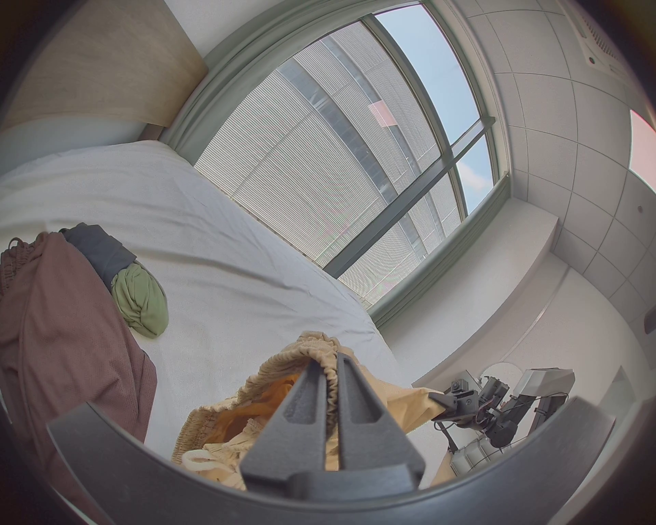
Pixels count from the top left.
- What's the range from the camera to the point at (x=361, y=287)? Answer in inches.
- Its depth is about 71.0 inches.
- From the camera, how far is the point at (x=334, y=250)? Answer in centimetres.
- That's 159.2 centimetres.
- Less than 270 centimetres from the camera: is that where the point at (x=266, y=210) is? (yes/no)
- Yes
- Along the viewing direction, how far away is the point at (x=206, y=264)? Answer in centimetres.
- Roughly 43.6 centimetres.
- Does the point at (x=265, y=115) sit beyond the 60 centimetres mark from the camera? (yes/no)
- Yes
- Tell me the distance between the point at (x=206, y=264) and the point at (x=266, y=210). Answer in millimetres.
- That's roughly 864 millimetres.
